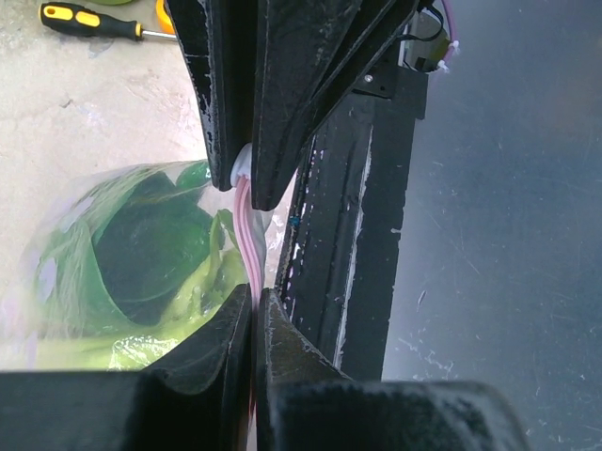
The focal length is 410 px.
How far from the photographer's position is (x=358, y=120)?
1.563ft

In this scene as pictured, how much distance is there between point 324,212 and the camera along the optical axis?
44.1 centimetres

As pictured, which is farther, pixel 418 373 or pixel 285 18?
pixel 418 373

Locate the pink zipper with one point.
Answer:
(245, 235)

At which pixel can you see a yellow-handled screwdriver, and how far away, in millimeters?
[91, 21], 416 millimeters

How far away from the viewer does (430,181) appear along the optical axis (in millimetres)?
475

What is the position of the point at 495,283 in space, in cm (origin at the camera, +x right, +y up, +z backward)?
(21.5, -6.4, -46.1)

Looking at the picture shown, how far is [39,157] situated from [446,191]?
1.440 feet

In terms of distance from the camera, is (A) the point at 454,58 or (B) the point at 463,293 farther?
(A) the point at 454,58

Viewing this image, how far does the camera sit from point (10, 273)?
0.360 metres

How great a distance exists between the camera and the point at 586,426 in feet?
1.441

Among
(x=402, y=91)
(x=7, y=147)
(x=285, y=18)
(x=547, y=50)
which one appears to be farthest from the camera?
(x=547, y=50)

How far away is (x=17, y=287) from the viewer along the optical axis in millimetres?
359

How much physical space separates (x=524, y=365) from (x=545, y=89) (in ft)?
1.163

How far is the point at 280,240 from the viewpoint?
427mm

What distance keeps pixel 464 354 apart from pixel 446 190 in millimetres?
181

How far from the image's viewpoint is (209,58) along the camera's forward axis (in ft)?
0.310

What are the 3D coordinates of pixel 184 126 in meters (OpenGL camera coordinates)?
(-0.127, 0.108, -0.434)

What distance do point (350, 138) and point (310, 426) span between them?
1.497 feet
